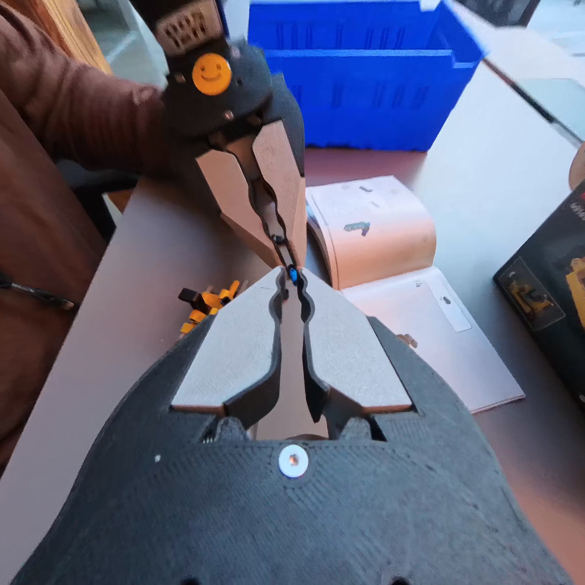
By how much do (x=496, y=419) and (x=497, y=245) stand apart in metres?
0.170

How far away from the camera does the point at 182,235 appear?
10.57 inches

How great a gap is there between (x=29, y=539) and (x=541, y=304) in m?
0.369

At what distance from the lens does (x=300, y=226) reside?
16.6cm

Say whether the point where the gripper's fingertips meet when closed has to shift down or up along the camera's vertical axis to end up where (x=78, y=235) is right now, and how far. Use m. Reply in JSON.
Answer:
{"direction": "up", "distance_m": 0.053}

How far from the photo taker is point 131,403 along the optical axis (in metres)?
0.064

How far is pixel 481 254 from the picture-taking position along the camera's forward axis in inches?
9.57

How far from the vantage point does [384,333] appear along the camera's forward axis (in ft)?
0.288

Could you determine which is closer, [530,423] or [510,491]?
[510,491]

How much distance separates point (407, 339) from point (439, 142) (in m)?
0.310

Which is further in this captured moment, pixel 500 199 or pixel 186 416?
pixel 500 199

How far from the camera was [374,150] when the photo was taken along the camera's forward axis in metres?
0.341

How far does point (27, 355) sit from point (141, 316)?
4.90 inches

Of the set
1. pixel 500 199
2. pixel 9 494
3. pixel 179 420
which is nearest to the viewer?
pixel 179 420

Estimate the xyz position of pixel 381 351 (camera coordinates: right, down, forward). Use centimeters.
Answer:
(2.9, 1.9, 8.0)

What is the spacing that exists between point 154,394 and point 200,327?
1.09 inches

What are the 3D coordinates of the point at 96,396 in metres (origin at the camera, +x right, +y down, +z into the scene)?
(-0.148, 0.079, 0.185)

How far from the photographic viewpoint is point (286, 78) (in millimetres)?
270

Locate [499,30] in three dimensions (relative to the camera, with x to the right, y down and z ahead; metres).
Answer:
(0.485, -0.614, 0.574)

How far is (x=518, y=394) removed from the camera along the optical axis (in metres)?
0.175

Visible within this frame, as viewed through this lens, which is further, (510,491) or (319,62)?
(319,62)

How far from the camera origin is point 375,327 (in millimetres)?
91

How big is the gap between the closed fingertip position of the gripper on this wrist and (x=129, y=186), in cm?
39.5

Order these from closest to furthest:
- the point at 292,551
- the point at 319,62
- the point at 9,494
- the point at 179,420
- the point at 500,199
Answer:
1. the point at 292,551
2. the point at 179,420
3. the point at 9,494
4. the point at 319,62
5. the point at 500,199

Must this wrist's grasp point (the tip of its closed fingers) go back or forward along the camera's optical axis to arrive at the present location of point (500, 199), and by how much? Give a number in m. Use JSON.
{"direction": "forward", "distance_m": 0.130}

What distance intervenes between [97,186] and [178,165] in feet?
1.111

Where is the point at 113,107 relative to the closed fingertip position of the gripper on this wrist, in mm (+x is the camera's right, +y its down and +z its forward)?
(-196, -189, 116)
